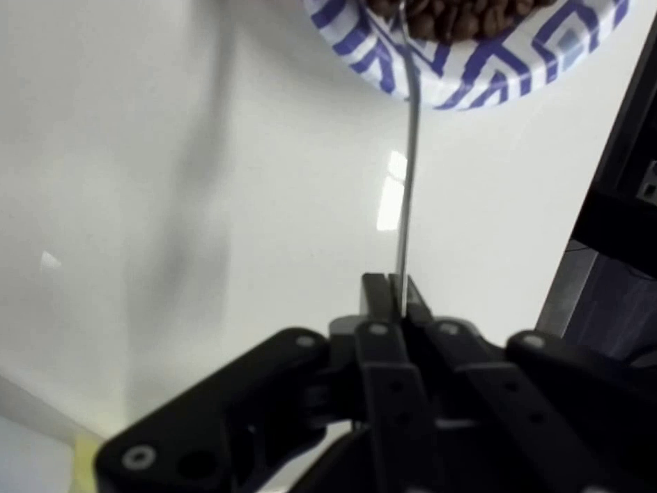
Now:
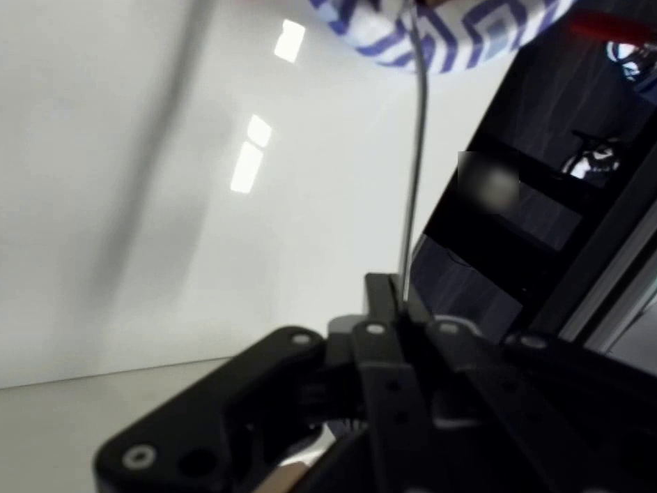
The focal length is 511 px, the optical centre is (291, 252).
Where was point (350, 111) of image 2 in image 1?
[476, 139]
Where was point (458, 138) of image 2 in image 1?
[592, 144]
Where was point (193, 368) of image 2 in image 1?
hidden
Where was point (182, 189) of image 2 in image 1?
[340, 224]
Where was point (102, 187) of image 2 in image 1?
[280, 230]
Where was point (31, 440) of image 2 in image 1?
hidden
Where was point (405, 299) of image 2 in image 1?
on the gripper
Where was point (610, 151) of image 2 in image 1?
out of view
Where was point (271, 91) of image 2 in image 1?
[404, 134]
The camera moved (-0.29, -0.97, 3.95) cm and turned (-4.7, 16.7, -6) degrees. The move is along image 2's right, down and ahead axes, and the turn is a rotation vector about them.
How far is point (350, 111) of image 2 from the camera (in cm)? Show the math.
Same point in image 1: (476, 139)
Lens distortion: small
With the camera's turn undone = (476, 139) rotated by (4.7, -16.7, 6) degrees = (334, 114)
Parallax in x = 334 - 350 = -16 px
Pixels from centre = 334 - 291 = 43 px
Depth = (focal length × move right - pixels from centre × move ahead) / parallax = (511 × (-0.29) - 43 × 3.95) / (-16) = (-148.19 - 169.85) / (-16) = -318.04 / (-16) = 19.9 cm
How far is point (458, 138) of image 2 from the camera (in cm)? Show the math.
Same point in image 1: (592, 144)
Lens distortion: small
With the camera's turn undone = (592, 144) rotated by (4.7, -16.7, 6) degrees = (430, 136)
Parallax in x = 430 - 458 = -28 px
Pixels from centre = 430 - 291 = 139 px
Depth = (focal length × move right - pixels from centre × move ahead) / parallax = (511 × (-0.29) - 139 × 3.95) / (-28) = (-148.19 - 549.05) / (-28) = -697.24 / (-28) = 24.9 cm
